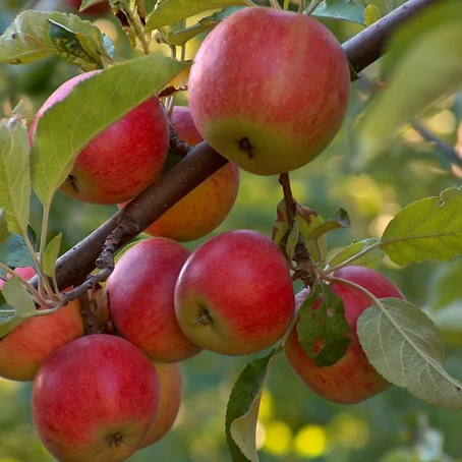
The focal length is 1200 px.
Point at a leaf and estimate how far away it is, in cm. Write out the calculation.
Position in the image: (93, 115)
Endpoints: (34, 170), (160, 54)
Size in pixels = √((160 - 34)² + (170 - 54)²) = 171 px
Actual size ≈ 7.6 cm
Distance from the camera = focal length × actual size / size in pixels = 1200 × 7.6 / 171 = 53.3 cm
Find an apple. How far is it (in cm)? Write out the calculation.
Position in the image: (270, 89)
Endpoints: (260, 174), (278, 11)
Size in pixels = √((278 - 260)² + (174 - 11)²) = 164 px
Actual size ≈ 7.4 cm
Distance from the camera = focal length × actual size / size in pixels = 1200 × 7.4 / 164 = 54.1 cm
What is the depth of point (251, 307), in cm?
59.6
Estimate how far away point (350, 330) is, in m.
0.611
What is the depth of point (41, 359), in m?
0.631
